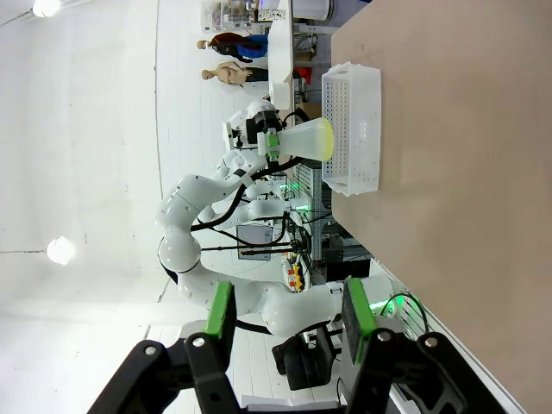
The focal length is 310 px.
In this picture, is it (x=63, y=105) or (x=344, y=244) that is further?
(x=63, y=105)

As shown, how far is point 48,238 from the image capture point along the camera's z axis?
12.371 feet

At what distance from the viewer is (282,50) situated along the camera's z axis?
1.650 meters

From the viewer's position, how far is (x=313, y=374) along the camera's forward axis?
2.369 m

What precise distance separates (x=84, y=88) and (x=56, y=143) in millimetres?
881

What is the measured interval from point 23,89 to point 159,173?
8.552ft

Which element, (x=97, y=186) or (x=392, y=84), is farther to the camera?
(x=97, y=186)

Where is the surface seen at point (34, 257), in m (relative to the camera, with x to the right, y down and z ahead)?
(-3.611, 0.668, 3.623)

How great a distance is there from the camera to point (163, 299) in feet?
11.854

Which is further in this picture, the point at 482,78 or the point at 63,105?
the point at 63,105

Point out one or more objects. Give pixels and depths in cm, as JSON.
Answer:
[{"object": "flask", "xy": [306, 139], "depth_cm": 70.9}]

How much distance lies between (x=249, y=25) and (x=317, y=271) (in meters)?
3.610

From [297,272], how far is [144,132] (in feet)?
10.354

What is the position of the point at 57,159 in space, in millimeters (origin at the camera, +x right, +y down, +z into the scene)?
(-3136, -758, 3652)

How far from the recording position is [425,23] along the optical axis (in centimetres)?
40.9

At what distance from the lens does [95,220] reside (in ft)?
13.041

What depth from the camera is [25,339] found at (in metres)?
2.413

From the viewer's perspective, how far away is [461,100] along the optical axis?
36.7 centimetres
